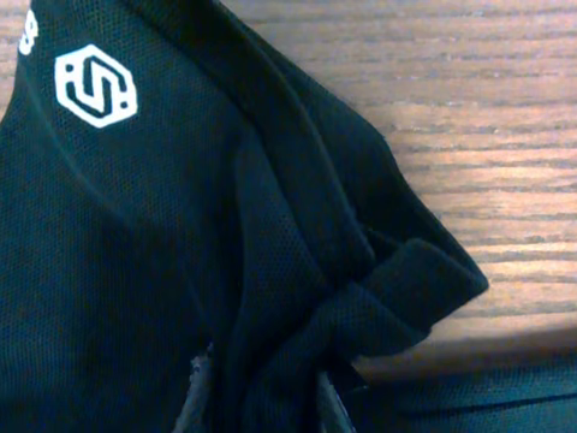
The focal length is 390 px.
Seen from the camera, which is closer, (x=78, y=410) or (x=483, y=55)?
(x=78, y=410)

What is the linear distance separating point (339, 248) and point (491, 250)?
43 millimetres

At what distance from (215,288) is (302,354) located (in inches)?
1.13

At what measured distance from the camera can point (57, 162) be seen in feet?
0.33

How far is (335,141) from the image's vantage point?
10.7cm

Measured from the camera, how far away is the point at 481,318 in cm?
10.8

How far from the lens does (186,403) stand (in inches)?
2.72

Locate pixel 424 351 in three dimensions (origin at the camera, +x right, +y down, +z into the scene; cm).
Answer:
(3.6, 3.6, 10.7)

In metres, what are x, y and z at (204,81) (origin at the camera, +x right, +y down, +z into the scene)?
(-0.023, -0.036, 0.104)

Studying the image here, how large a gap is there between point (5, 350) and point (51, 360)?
0.01 m

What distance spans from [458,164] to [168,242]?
82mm

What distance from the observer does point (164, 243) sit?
0.10 metres

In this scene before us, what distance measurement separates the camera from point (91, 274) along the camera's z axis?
10.3 centimetres

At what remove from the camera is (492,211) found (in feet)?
0.36

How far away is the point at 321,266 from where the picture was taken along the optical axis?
10.2 cm

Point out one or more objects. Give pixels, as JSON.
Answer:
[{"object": "fabric", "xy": [257, 385]}, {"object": "round white logo", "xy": [94, 85]}]
